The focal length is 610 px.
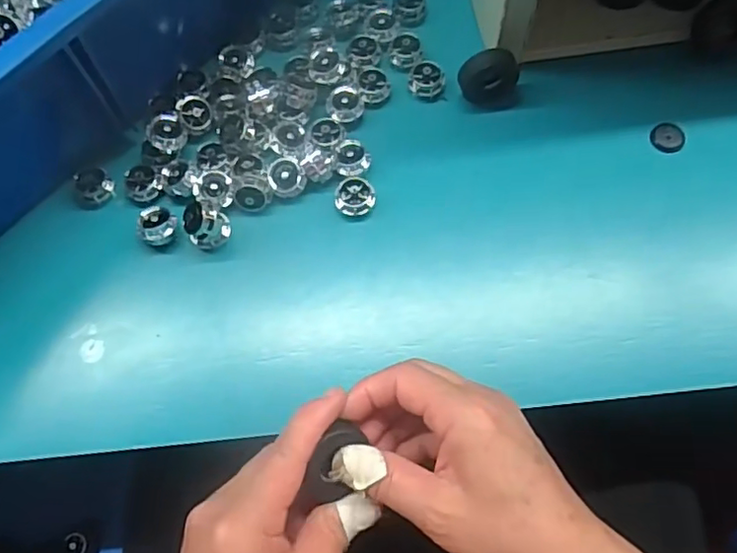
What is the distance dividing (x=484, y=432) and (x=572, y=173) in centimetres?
21.1

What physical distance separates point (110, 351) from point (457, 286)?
8.29 inches

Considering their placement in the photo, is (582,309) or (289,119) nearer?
(582,309)

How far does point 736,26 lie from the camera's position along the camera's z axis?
0.443 meters

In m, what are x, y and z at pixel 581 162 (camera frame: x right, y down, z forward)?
(0.140, -0.076, 0.407)

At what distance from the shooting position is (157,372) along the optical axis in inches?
13.79

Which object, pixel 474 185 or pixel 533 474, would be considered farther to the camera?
pixel 474 185

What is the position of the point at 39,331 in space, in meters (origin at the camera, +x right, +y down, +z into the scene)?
(-0.203, 0.034, 0.373)

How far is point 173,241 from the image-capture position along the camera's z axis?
1.253 feet

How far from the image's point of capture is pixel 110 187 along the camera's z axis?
396mm

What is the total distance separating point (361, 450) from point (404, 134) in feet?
0.719

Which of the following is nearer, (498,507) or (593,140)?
(498,507)

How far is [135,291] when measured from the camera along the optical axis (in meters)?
0.374

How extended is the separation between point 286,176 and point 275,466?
0.190m

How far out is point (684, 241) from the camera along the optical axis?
38.5 cm

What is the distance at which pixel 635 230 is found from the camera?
0.387 meters

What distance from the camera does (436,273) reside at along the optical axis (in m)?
0.375

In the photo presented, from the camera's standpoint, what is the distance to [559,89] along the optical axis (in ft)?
1.407

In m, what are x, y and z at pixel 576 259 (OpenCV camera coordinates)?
(0.127, -0.010, 0.378)

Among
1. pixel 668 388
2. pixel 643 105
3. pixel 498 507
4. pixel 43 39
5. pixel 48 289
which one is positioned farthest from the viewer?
pixel 643 105

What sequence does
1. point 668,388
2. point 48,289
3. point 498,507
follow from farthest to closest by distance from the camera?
point 48,289 > point 668,388 > point 498,507

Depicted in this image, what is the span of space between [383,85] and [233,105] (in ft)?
0.339

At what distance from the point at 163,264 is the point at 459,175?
0.651ft
